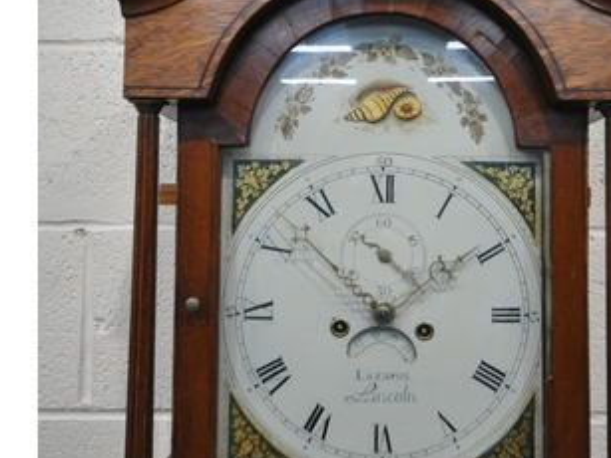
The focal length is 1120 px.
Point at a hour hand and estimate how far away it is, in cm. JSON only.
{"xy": [436, 275], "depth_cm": 110.1}
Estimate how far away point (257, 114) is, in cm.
110.7
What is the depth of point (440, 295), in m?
1.100
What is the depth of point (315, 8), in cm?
110.4
